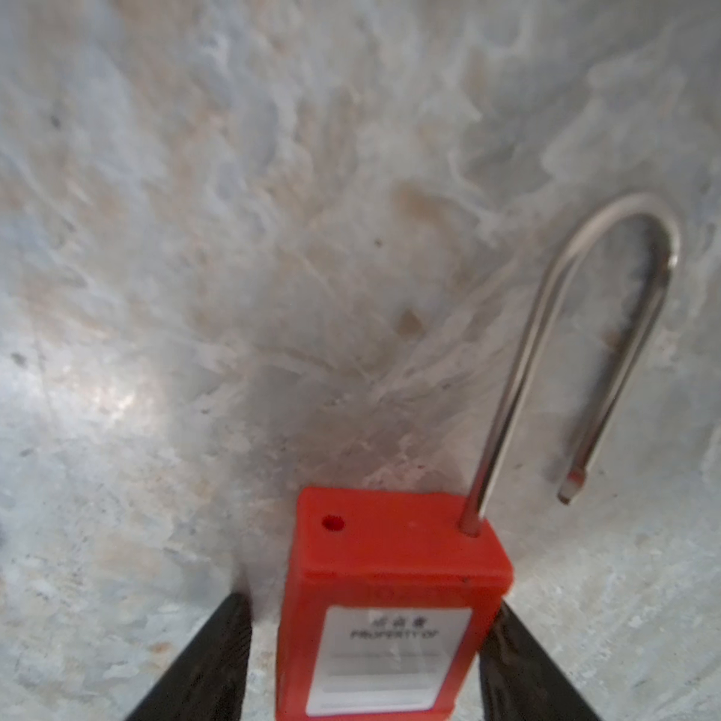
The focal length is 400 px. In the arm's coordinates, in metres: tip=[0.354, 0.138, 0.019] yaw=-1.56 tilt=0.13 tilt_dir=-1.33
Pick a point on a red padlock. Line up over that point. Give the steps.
Red padlock: pixel (390, 599)
Where the gripper would land: (348, 620)
Error right in the picture: about 0.005 m
Error up in the picture: about 0.026 m
Picture right, in the arm's axes = (cos(yaw), sin(yaw)) = (cos(-1.56), sin(-1.56)) = (0.011, -1.000)
Picture up, in the arm's axes = (-sin(yaw), cos(yaw)) = (1.000, 0.011)
Move = error right * picture right + error up * picture up = 0.005 * (0.011, -1.000) + 0.026 * (1.000, 0.011) = (0.026, -0.005) m
New position = tip + move = (0.354, 0.138) + (0.026, -0.005) = (0.380, 0.133) m
Length of the move = sqrt(0.026^2 + (-0.005)^2) = 0.026 m
Lined up to begin with (within 0.02 m)? 0.026 >= 0.02, so no
